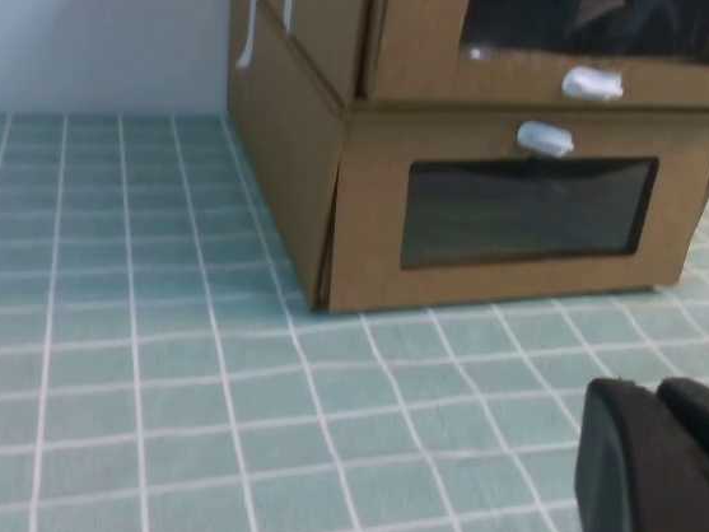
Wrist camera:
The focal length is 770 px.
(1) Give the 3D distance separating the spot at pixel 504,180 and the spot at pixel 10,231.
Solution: Looks like 33.5 centimetres.
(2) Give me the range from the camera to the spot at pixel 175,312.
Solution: The camera is 47.8 centimetres from the spot at pixel 175,312.
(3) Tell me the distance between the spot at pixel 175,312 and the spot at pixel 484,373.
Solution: Roughly 19.3 centimetres.
